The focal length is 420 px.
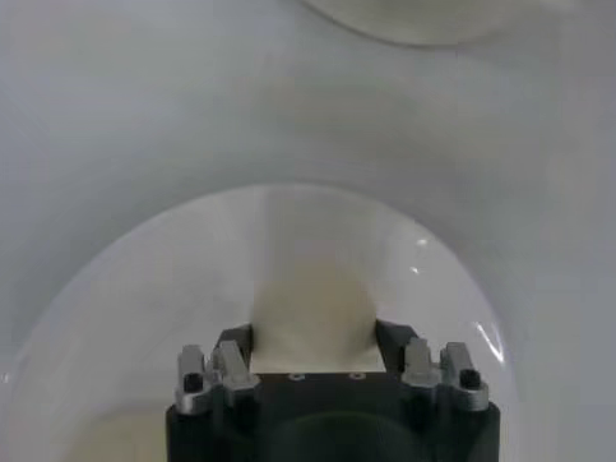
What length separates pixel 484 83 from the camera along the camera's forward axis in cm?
31.0

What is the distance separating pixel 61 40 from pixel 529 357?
37.7 centimetres

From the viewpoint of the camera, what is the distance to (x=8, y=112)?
8.86 inches

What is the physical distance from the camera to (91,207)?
236mm

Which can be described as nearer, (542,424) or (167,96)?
(167,96)

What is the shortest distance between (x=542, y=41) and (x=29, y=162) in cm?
36.4

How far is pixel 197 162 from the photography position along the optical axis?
253 millimetres

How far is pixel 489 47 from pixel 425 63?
56mm

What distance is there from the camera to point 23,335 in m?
0.224

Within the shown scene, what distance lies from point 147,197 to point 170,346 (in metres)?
0.088

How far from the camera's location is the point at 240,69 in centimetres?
26.1

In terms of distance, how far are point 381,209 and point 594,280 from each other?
0.207m

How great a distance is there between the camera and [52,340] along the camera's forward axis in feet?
0.689

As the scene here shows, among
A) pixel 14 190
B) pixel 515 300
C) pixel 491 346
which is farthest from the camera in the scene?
pixel 515 300

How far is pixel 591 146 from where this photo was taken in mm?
337

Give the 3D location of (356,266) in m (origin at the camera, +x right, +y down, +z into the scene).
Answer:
(0.030, 0.022, 0.263)

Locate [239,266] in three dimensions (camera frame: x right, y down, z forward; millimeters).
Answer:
(-41, 21, 246)

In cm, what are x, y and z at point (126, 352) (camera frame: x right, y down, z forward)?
(-10.1, 6.8, 22.9)

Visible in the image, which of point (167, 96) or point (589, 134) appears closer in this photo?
point (167, 96)

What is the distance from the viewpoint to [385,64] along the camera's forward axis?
289 millimetres

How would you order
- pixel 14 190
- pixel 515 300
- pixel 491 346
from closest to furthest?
1. pixel 14 190
2. pixel 491 346
3. pixel 515 300

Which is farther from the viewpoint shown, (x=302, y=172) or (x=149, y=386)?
(x=302, y=172)

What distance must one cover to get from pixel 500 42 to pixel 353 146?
144mm
